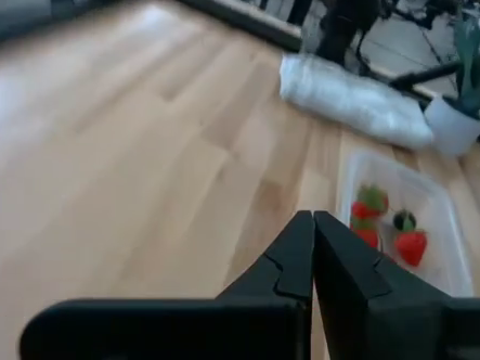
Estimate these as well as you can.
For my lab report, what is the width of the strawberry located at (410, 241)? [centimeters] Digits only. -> 2.9
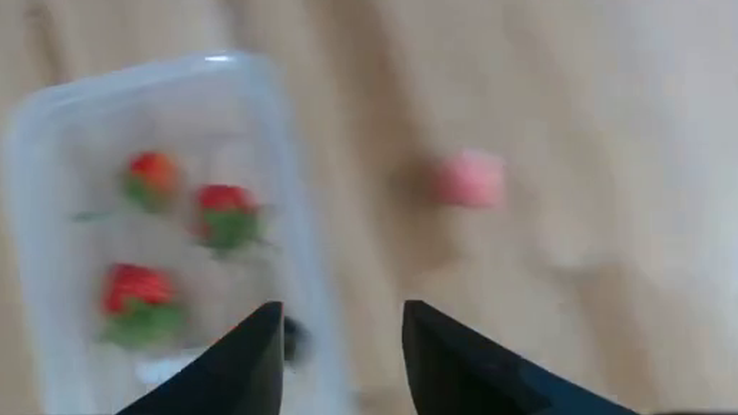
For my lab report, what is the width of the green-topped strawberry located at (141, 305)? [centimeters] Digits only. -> 4.0
